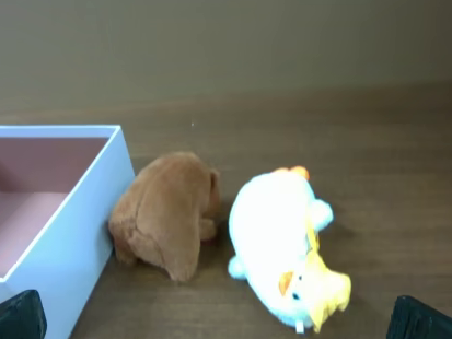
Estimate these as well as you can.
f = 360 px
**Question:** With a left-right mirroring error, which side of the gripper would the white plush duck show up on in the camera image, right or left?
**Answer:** left

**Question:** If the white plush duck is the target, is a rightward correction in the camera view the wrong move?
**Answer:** no

